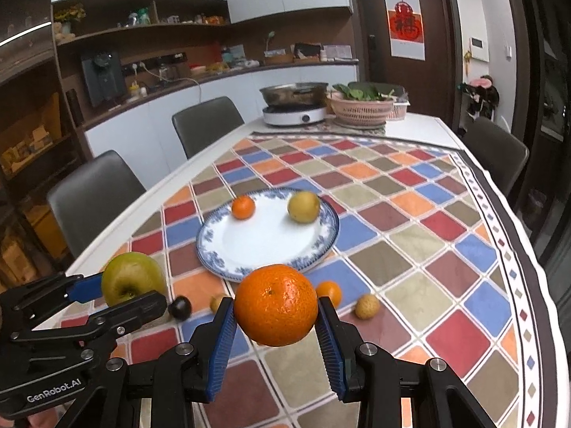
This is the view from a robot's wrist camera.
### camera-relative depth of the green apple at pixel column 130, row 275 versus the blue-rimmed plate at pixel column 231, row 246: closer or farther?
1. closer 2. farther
1. closer

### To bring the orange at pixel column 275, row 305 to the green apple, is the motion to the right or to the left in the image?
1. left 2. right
1. left

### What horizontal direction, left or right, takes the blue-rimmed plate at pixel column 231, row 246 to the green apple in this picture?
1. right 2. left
2. left

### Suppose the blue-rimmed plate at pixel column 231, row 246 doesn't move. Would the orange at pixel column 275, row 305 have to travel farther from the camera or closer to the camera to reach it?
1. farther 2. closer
1. farther

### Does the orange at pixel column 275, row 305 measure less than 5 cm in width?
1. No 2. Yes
2. Yes

